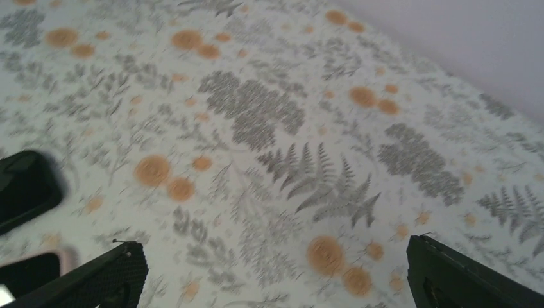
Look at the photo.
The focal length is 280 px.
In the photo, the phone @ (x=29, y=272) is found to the left of the gripper.
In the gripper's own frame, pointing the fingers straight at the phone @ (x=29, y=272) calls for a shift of 0.221 m left and 0.125 m down.
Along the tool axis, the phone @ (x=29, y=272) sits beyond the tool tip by 0.097 m.
